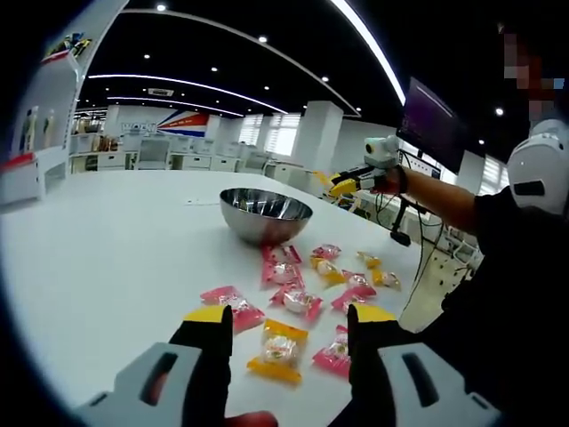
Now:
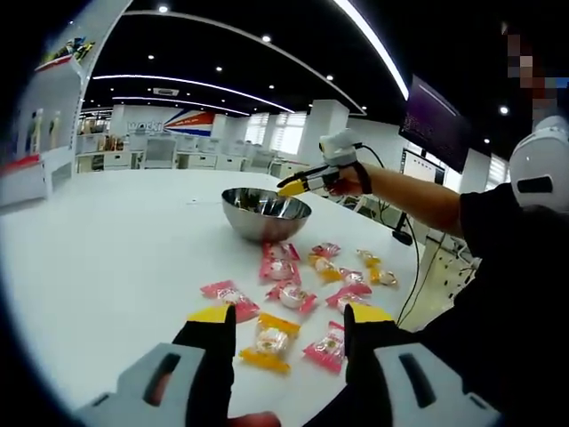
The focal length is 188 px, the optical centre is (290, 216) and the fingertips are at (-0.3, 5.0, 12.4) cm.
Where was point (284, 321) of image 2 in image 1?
[291, 327]
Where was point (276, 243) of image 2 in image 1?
[277, 245]
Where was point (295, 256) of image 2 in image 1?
[296, 258]
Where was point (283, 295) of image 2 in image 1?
[287, 300]
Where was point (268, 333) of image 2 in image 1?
[276, 340]
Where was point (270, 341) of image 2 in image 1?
[279, 349]
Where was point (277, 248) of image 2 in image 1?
[279, 250]
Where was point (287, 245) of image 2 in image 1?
[288, 248]
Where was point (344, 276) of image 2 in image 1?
[347, 278]
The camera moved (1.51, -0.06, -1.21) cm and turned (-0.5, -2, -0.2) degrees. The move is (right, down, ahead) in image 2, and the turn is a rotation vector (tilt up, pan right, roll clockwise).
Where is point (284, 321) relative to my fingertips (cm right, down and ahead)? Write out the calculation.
In image 1: (291, 327)
Lens distortion: too large to triangulate
Depth ≈ 20.4 cm
Right of the camera ≈ -0.7 cm
Down from the camera ≈ 12.8 cm
Offset = (right, down, depth) - fingertips = (-0.7, 12.8, 20.4) - (-0.3, 5.0, 12.4) = (-0.4, 7.8, 8.0) cm
Between the fingers? no
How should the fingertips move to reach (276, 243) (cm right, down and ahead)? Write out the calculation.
In image 1: (277, 245)
Lens distortion: small
With the camera's turn undone = (277, 245) rotated by (0.5, 2, 0.2) degrees = (283, 243)
Disparity in x = 283 - 276 = 7 px, too small to triangulate
Depth ≈ 37.8 cm
Right of the camera ≈ -3.0 cm
Down from the camera ≈ 5.4 cm
Offset = (right, down, depth) - fingertips = (-3.0, 5.4, 37.8) - (-0.3, 5.0, 12.4) = (-2.7, 0.4, 25.4) cm
Between the fingers? no
